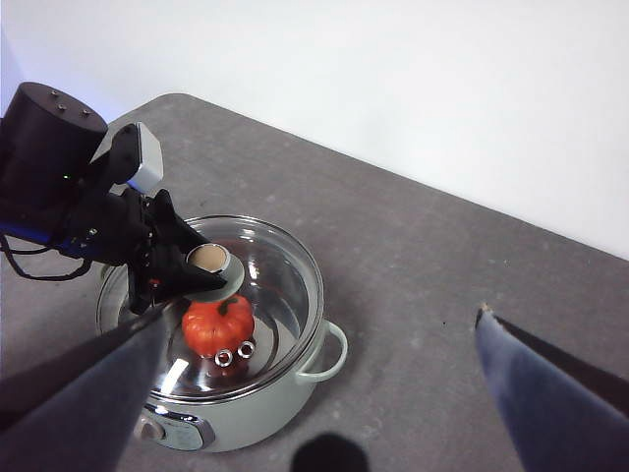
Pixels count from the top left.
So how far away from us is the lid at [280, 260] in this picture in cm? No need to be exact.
55 centimeters.
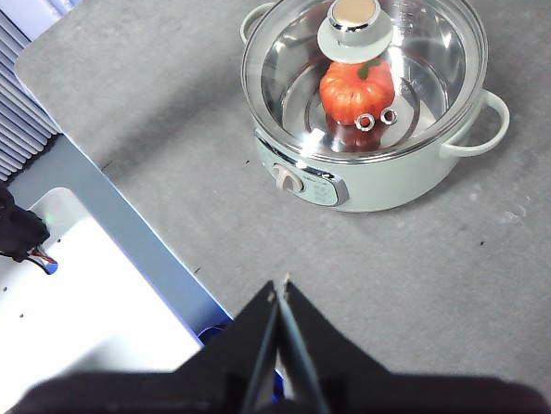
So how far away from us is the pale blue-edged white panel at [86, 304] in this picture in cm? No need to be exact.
52 centimeters.
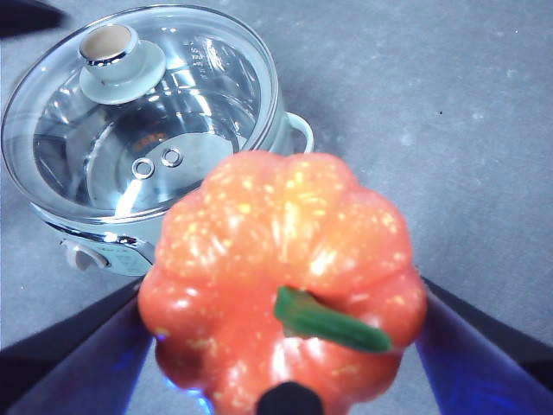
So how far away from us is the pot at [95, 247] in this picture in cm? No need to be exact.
31 centimeters.
